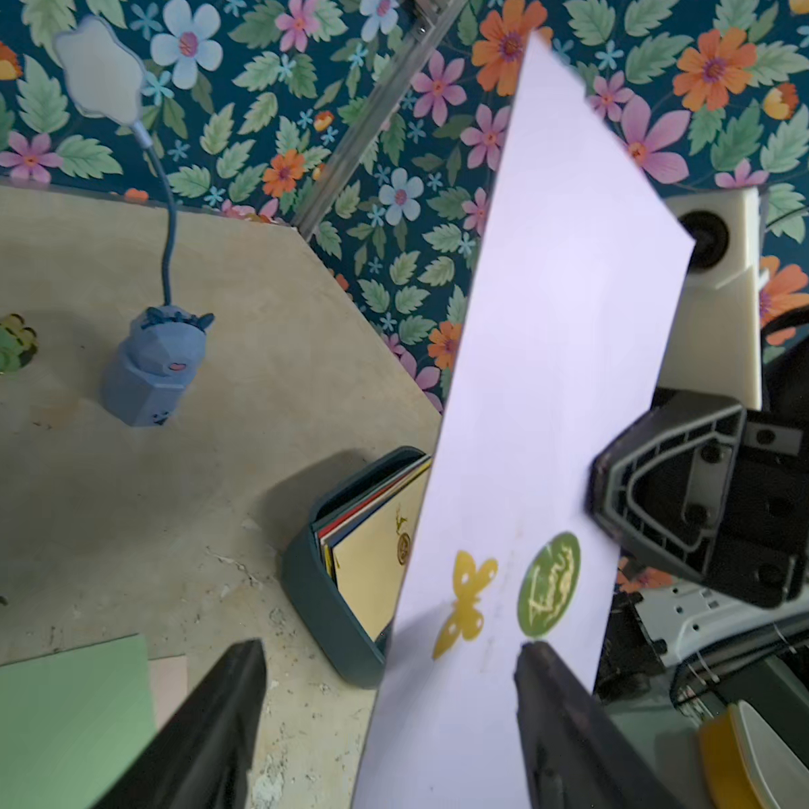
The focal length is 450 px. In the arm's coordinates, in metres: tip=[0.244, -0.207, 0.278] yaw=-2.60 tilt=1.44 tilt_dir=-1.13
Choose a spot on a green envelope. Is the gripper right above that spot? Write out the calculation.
Green envelope: pixel (22, 722)
Going straight down, the gripper lands at: (397, 661)
Error right in the image ≈ -0.052 m
Error up in the image ≈ 0.056 m, ignoring height (the point only appears below the landing spot because of the viewpoint)
Image right, in the arm's axes = (cos(yaw), sin(yaw)) = (cos(-2.60), sin(-2.60)) = (-0.857, -0.516)
Image up, in the arm's axes = (-sin(yaw), cos(yaw)) = (0.516, -0.857)
Move = error right · image right + error up · image up = -0.052 · (-0.857, -0.516) + 0.056 · (0.516, -0.857) = (0.073, -0.021) m
Goal = tip + move = (0.244, -0.207) + (0.073, -0.021) = (0.317, -0.228) m
Length of the move = √(0.073² + (-0.021)²) = 0.076 m
Lined up (within 0.02 m)? 0.076 ≥ 0.02, so no
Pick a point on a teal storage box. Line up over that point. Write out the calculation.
Teal storage box: pixel (324, 615)
Going straight down, the gripper lands at: (397, 661)
Error right in the image ≈ 0.104 m, ignoring height (the point only appears left of the landing spot because of the viewpoint)
Error up in the image ≈ 0.152 m
Image right, in the arm's axes = (cos(yaw), sin(yaw)) = (cos(-2.60), sin(-2.60)) = (-0.857, -0.516)
Image up, in the arm's axes = (-sin(yaw), cos(yaw)) = (0.516, -0.857)
Move = error right · image right + error up · image up = 0.104 · (-0.857, -0.516) + 0.152 · (0.516, -0.857) = (-0.011, -0.184) m
Goal = tip + move = (0.244, -0.207) + (-0.011, -0.184) = (0.233, -0.391) m
Length of the move = √((-0.011)² + (-0.184)²) = 0.184 m
Lined up before moving (within 0.02 m)? 0.184 ≥ 0.02, so no
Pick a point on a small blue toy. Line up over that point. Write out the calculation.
Small blue toy: pixel (156, 371)
Going straight down, the gripper lands at: (397, 661)
Error right in the image ≈ -0.092 m
Error up in the image ≈ 0.263 m
Image right, in the arm's axes = (cos(yaw), sin(yaw)) = (cos(-2.60), sin(-2.60)) = (-0.857, -0.516)
Image up, in the arm's axes = (-sin(yaw), cos(yaw)) = (0.516, -0.857)
Move = error right · image right + error up · image up = -0.092 · (-0.857, -0.516) + 0.263 · (0.516, -0.857) = (0.215, -0.178) m
Goal = tip + move = (0.244, -0.207) + (0.215, -0.178) = (0.459, -0.385) m
Length of the move = √(0.215² + (-0.178)²) = 0.279 m
Lined up before moving (within 0.02 m)? 0.279 ≥ 0.02, so no
